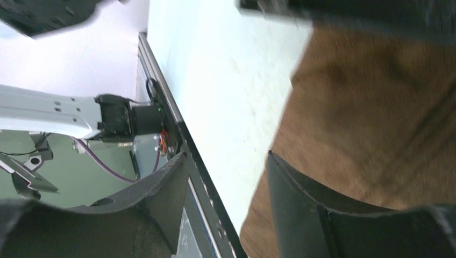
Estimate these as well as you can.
Operator: hand lined up w/ the cloth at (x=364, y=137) to within 41 mm?
Robot: No
